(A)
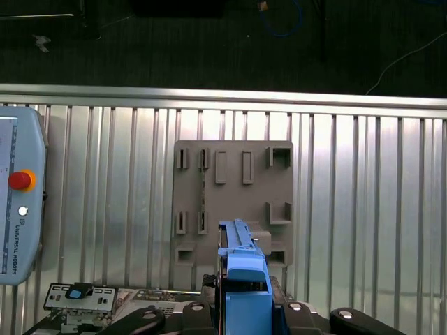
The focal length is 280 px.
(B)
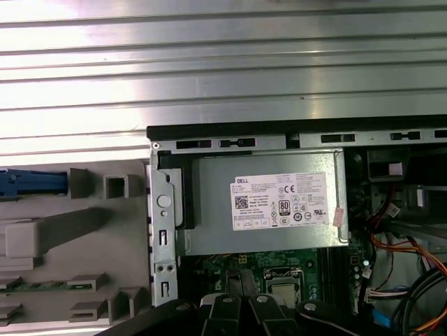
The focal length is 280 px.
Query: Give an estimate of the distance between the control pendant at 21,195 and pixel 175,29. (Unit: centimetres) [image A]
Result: 113.8 centimetres
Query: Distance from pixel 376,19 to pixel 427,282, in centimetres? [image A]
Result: 130.8 centimetres
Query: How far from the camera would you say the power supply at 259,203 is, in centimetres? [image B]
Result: 21.9 centimetres
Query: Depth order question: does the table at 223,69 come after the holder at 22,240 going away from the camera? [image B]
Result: yes
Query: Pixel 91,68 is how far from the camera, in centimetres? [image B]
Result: 37.9 centimetres
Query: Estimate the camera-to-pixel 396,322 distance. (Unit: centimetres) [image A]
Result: 48.1 centimetres
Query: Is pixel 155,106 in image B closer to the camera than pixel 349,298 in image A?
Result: yes
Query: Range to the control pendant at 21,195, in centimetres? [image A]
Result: 44.7 centimetres
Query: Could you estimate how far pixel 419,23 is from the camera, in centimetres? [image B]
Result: 39.2 centimetres
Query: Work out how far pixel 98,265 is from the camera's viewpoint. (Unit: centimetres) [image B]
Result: 36.4 centimetres
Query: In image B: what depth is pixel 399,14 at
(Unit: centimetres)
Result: 39.2 centimetres
